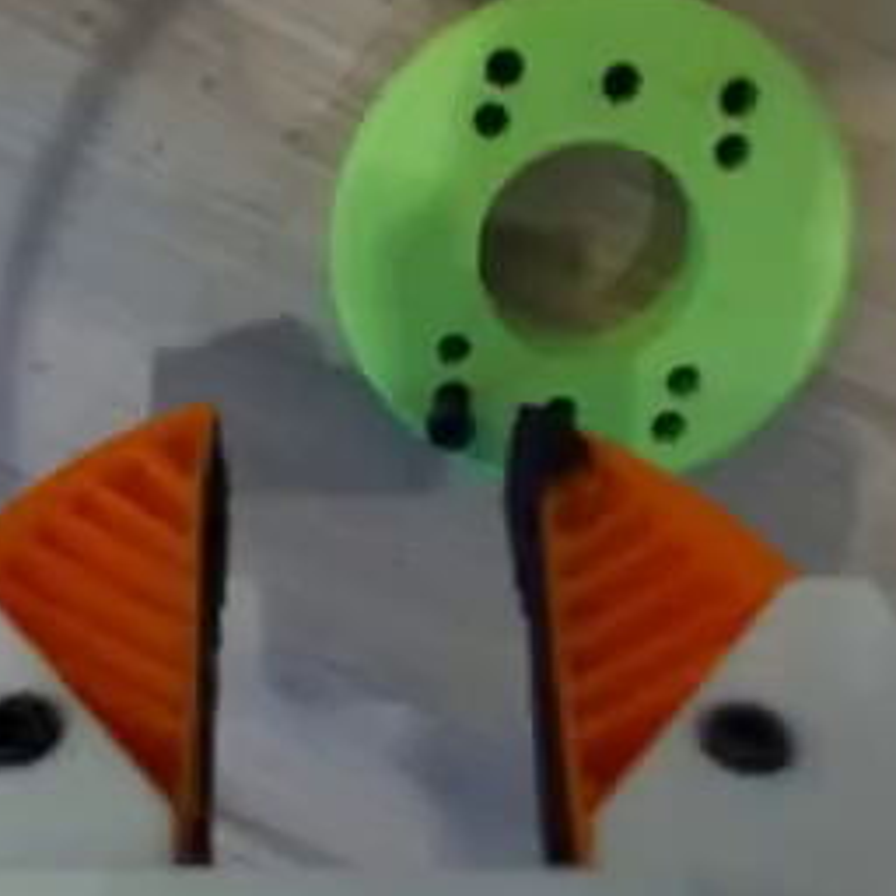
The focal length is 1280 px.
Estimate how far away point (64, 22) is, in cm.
23.0
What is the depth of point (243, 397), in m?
0.249
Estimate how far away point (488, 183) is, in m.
0.214
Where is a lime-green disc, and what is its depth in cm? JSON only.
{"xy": [589, 64], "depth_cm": 20.7}
